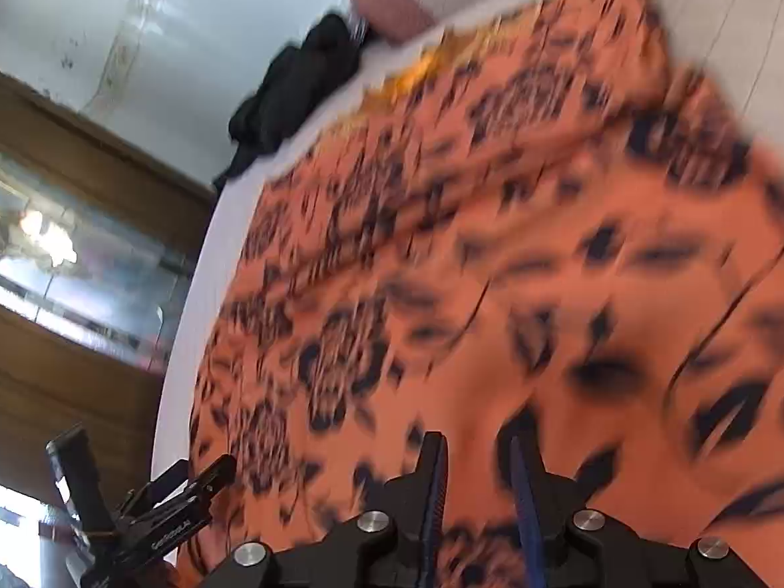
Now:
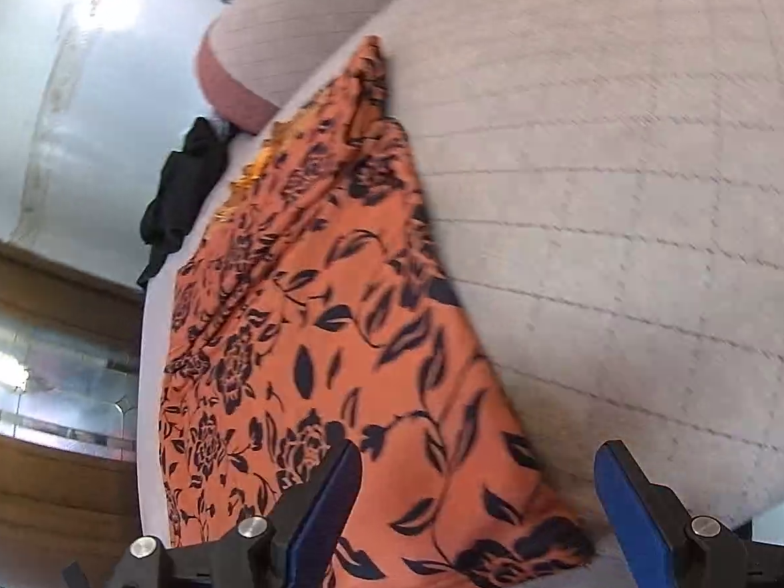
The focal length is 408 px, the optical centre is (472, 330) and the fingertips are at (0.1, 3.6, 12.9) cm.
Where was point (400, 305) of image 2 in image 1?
[783, 426]
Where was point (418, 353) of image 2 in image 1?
out of view
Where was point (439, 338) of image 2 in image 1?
out of view
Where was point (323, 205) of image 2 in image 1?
[574, 160]
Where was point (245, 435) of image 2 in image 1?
[344, 485]
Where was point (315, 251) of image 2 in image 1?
[555, 233]
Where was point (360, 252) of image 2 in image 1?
[676, 274]
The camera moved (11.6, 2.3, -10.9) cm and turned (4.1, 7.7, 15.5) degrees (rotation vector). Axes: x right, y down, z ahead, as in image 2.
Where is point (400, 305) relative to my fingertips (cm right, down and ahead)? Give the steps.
Match in image 1: (783, 426)
Lens distortion: too large to triangulate
Estimated depth ~ 20.6 cm
Right of the camera = (x - centre x) * depth / focal length = (400 - 472) * 20.6 / 408 = -3.6 cm
Down from the camera = (y - centre y) * depth / focal length = (305 - 330) * 20.6 / 408 = -1.3 cm
From the fingertips = (right, down, depth) - fingertips = (-3.6, -1.3, 20.6) - (0.1, 3.6, 12.9) = (-3.7, -4.9, 7.7) cm
Between the fingers? no
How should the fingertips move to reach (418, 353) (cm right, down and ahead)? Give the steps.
Match in image 1: out of view, so can't triangulate
Estimated depth ~ 18.9 cm
Right of the camera = (x - centre x) * depth / focal length = (418 - 472) * 18.9 / 408 = -2.5 cm
Down from the camera = (y - centre y) * depth / focal length = (353 - 330) * 18.9 / 408 = 1.1 cm
From the fingertips = (right, down, depth) - fingertips = (-2.5, 1.1, 18.9) - (0.1, 3.6, 12.9) = (-2.6, -2.5, 6.0) cm
Between the fingers? no
